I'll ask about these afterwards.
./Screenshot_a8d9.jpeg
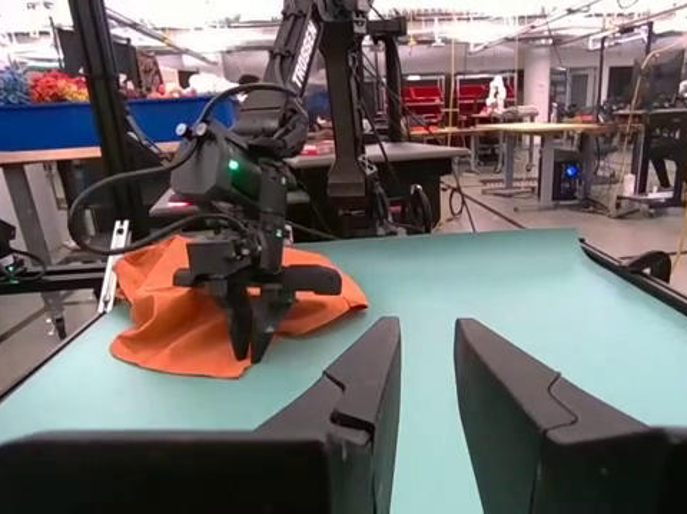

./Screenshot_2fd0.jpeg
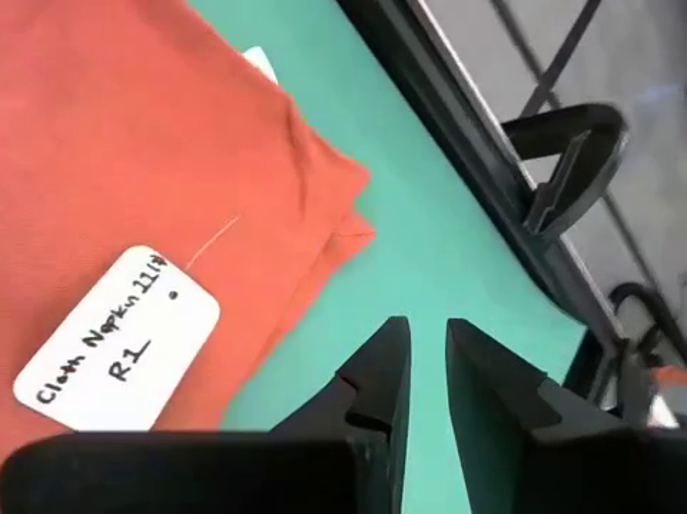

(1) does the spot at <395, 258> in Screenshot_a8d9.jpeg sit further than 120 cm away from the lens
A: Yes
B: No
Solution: B: No
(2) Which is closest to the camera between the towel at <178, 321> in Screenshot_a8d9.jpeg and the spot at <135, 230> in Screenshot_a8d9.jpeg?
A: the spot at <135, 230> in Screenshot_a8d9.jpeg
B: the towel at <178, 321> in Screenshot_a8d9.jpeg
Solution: B: the towel at <178, 321> in Screenshot_a8d9.jpeg
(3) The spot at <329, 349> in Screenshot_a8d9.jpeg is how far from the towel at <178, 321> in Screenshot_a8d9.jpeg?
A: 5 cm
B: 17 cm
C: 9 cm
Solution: B: 17 cm
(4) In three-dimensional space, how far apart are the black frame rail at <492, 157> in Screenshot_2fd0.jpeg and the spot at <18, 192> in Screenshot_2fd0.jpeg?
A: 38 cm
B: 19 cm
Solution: B: 19 cm
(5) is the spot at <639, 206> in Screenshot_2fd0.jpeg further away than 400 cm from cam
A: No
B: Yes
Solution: A: No
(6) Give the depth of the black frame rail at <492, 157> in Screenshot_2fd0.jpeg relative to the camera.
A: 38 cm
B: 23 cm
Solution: B: 23 cm
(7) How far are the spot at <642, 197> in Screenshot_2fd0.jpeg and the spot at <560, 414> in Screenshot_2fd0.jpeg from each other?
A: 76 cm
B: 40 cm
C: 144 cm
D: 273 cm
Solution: D: 273 cm
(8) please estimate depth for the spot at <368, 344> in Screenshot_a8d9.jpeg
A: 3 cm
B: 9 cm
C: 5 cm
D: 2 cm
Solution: B: 9 cm
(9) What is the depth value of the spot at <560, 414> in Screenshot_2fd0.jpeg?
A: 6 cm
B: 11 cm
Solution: A: 6 cm
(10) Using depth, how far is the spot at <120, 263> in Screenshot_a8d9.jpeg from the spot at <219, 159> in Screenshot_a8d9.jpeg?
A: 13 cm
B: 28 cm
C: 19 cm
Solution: B: 28 cm
